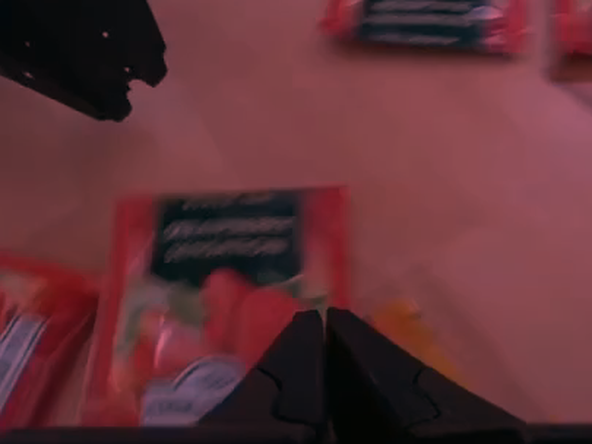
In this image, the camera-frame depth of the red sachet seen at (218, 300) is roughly twelve centimetres.
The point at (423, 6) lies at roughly seventeen centimetres from the camera.
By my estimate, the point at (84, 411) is eleven centimetres from the camera.
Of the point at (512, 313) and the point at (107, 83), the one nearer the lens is the point at (512, 313).
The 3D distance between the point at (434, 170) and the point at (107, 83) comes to ten centimetres.
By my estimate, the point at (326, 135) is fifteen centimetres from the camera.
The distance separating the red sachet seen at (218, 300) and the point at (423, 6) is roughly twelve centimetres.
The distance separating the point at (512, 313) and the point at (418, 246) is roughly three centimetres.
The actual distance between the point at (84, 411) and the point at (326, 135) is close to ten centimetres.
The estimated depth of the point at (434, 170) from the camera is fourteen centimetres.
